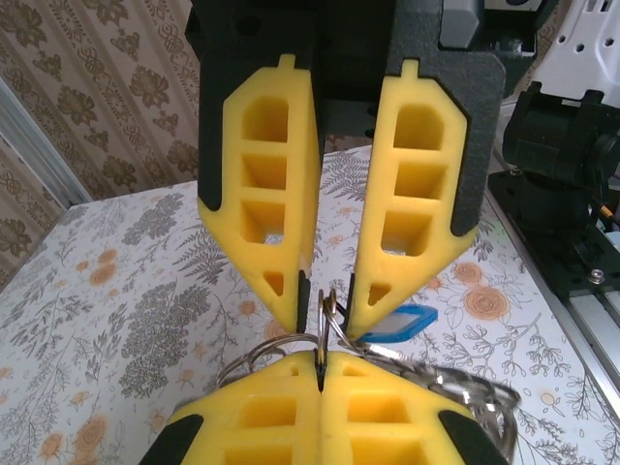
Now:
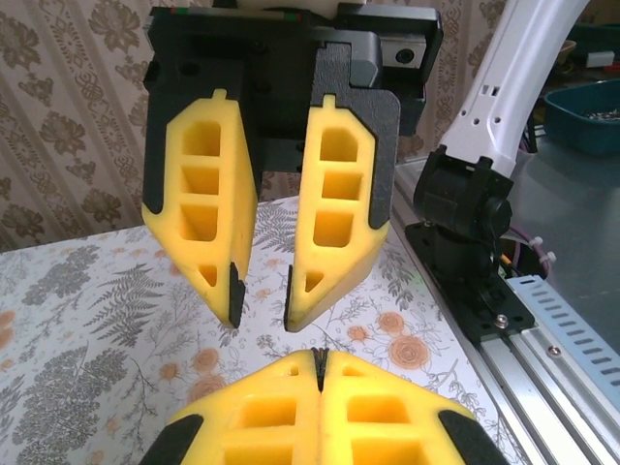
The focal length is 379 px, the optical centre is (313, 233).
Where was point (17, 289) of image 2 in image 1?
[118, 230]
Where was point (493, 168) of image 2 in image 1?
[604, 101]
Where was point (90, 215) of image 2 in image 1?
[175, 166]
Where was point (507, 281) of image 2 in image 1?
[606, 235]
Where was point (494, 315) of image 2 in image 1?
[588, 269]
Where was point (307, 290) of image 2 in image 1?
moved
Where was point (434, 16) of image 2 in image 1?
moved
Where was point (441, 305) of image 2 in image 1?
[524, 258]
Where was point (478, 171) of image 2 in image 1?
[584, 108]
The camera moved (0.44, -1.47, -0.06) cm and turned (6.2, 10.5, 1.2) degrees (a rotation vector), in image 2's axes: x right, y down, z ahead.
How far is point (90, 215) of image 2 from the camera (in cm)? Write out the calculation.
Same point in image 1: (175, 166)
Lens distortion: small
Without the rotation = (175, 166) rotated by (-6.2, -10.5, -1.2) degrees = (91, 208)
Shift in y = 208 - 215 = -7 px, too small to triangulate
Estimated depth ~ 68.0 cm
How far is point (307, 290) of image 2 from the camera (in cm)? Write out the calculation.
Same point in image 1: it moved, so can't triangulate
Estimated depth ~ 10.5 cm
